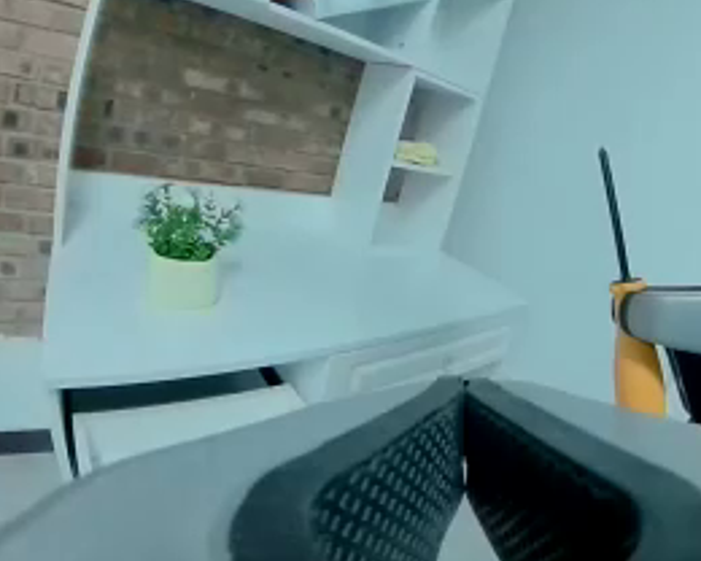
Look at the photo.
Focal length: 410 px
range to point (505, 111): 51.2 inches
farther of point (508, 184) and point (489, 57): Point (508, 184)
depth of point (669, 338): 6.3 inches
point (483, 114) compared to point (416, 478), nearer: Point (416, 478)
point (432, 497) z-depth: 3.7 inches
point (669, 338) / point (483, 114) distance: 55.8 inches
